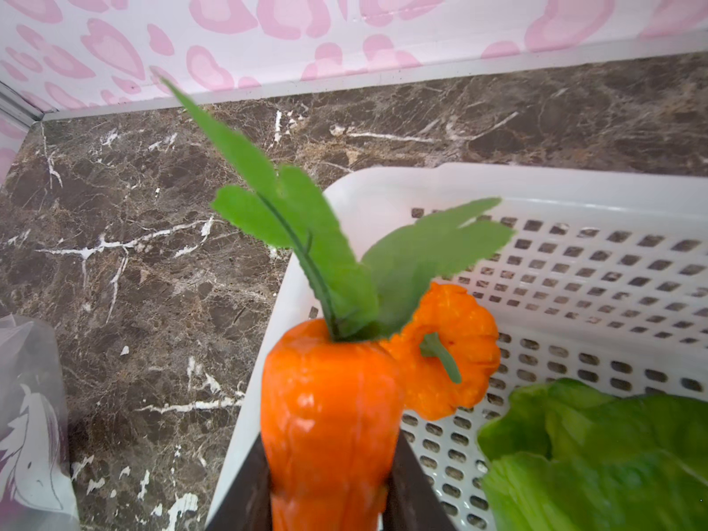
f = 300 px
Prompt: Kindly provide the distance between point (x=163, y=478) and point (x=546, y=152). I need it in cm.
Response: 40 cm

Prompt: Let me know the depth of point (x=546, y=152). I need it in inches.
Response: 10 in

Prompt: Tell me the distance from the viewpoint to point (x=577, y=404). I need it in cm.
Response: 17 cm

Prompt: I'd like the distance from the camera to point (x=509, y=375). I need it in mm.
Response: 200 mm

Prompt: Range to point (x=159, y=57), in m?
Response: 0.35 m

